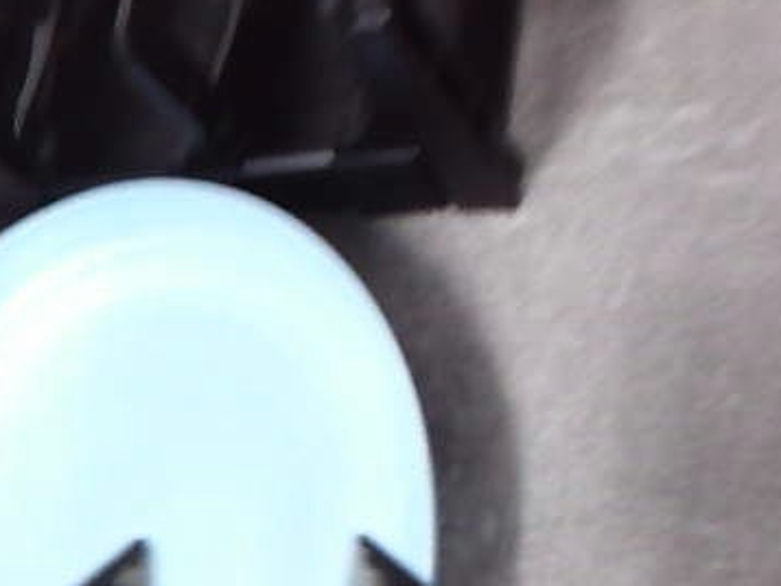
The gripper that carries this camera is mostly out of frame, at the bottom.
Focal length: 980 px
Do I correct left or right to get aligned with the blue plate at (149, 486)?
left
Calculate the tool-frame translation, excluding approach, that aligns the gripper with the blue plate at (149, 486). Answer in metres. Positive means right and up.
-0.029, -0.058
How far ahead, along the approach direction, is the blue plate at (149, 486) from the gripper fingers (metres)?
0.132
